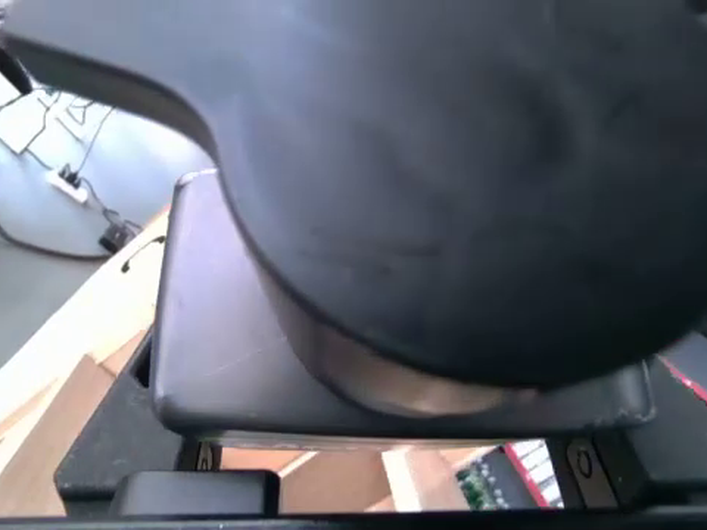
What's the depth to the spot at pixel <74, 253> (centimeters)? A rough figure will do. 182cm
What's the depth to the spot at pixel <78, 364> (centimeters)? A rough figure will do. 59cm
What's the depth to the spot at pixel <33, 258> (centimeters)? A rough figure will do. 162cm
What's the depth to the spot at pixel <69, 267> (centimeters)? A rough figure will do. 176cm
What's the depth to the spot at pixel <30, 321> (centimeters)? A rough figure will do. 143cm
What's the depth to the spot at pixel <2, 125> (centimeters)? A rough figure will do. 193cm
